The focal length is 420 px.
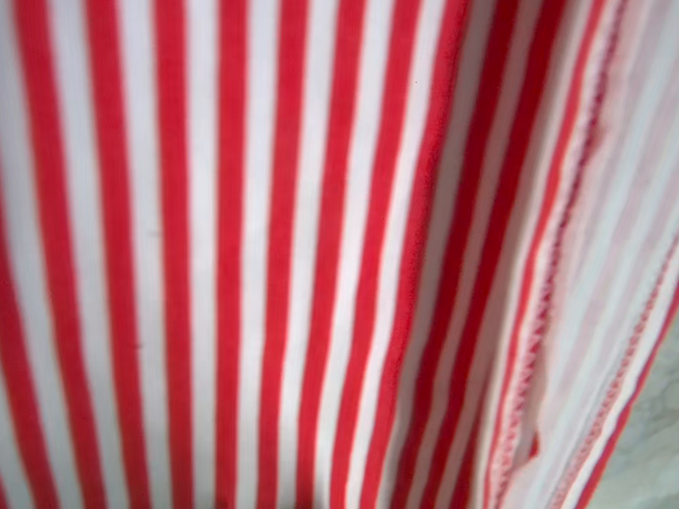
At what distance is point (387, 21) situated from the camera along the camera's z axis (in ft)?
0.26

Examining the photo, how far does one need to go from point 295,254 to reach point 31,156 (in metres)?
0.05

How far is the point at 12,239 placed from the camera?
6.7 centimetres

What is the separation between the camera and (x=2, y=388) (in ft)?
0.24

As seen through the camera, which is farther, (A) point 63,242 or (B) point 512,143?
(B) point 512,143

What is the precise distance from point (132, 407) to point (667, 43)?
126 mm

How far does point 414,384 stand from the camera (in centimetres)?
10.3

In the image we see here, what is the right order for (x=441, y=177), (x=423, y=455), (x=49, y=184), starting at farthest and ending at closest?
1. (x=423, y=455)
2. (x=441, y=177)
3. (x=49, y=184)

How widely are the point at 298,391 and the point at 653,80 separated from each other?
0.307 ft

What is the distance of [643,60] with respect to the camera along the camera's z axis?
0.09 m

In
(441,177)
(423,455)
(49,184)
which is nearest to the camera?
(49,184)

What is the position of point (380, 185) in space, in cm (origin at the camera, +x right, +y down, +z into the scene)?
(0.8, -1.2, 8.7)

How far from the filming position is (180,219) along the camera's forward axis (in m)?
0.08

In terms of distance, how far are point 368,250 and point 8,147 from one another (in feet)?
0.21

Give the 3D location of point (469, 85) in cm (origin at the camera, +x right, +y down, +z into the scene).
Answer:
(2.3, -2.9, 8.5)

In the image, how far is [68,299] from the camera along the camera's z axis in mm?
72

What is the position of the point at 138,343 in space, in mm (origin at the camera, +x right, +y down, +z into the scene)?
(-40, 16, 78)

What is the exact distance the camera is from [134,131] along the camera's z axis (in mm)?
70

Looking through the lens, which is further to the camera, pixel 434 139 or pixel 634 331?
pixel 634 331

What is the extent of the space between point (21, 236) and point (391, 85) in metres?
0.07

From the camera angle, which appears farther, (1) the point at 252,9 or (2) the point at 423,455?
(2) the point at 423,455

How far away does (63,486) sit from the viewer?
0.08 meters
